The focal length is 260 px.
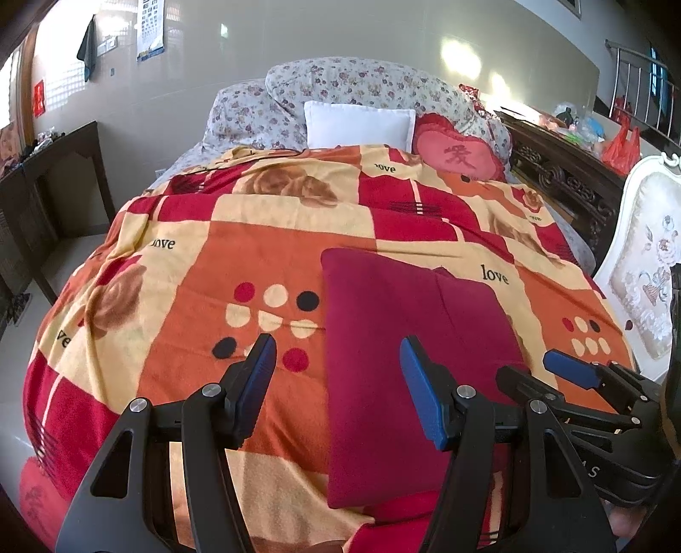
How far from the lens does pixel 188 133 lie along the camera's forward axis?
108.6 centimetres

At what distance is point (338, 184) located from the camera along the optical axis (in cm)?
51.5

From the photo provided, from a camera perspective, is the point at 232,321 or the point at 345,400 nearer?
the point at 345,400

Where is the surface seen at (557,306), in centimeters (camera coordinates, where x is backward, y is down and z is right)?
(-34.5, 5.1, 39.8)

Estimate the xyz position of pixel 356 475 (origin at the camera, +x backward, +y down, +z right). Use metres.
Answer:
(-0.142, 0.135, 0.013)

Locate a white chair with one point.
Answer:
(643, 263)

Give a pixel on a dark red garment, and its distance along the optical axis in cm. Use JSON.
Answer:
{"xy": [396, 315], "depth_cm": 23.4}

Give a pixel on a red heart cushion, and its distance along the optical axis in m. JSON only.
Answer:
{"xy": [458, 155], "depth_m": 0.828}

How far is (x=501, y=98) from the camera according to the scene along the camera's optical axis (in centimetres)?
103.1

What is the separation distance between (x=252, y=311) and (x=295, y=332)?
60mm

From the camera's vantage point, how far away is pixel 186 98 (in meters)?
0.95

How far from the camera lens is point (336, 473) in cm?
14.6

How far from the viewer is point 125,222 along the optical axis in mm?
354

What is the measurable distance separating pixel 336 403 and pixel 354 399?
0.01 meters

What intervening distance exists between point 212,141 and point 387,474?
113.1cm

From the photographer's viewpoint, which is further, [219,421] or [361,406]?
[361,406]

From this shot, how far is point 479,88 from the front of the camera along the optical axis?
1005mm

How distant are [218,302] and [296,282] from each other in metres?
0.10

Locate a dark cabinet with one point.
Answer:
[51,169]

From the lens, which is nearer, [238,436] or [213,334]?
[238,436]

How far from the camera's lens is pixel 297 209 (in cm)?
39.2

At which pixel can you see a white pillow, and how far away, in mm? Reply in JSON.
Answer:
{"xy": [360, 125], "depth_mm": 791}

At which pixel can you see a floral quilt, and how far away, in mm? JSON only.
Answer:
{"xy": [349, 80], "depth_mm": 788}
